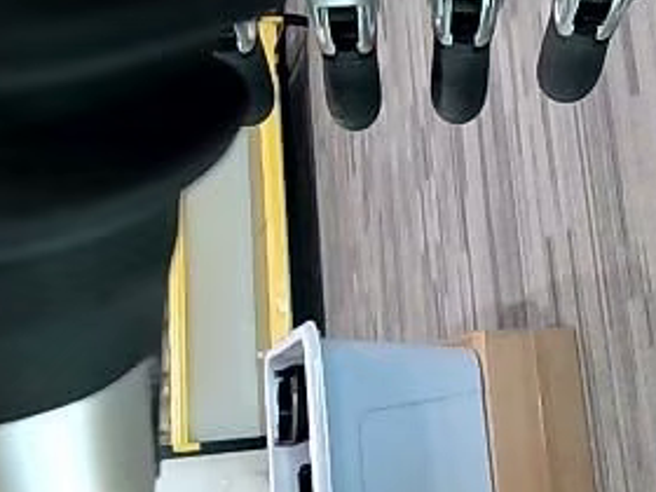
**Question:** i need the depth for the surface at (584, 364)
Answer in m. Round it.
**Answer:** It's about 1.05 m away.

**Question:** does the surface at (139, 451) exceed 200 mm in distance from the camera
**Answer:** no

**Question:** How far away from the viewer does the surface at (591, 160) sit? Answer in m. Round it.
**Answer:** Close to 1.02 m.

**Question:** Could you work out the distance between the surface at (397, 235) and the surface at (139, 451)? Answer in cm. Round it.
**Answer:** My estimate is 166 cm.

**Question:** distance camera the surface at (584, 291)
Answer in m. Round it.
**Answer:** Its depth is about 1.05 m.

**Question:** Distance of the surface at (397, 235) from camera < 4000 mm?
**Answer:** yes

